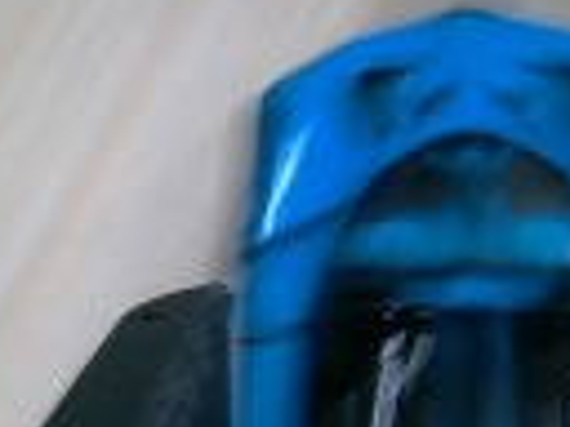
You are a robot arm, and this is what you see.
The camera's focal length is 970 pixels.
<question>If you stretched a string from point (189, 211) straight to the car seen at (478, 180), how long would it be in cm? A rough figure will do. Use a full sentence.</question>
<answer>The car seen at (478, 180) lies at a distance from point (189, 211) of about 5 centimeters.</answer>
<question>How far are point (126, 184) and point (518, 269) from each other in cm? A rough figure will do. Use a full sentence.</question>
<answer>The real-world distance between point (126, 184) and point (518, 269) is approximately 8 centimeters.</answer>
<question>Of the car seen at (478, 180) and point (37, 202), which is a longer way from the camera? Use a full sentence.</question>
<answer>Of the car seen at (478, 180) and point (37, 202), the one farther from the camera is point (37, 202).</answer>
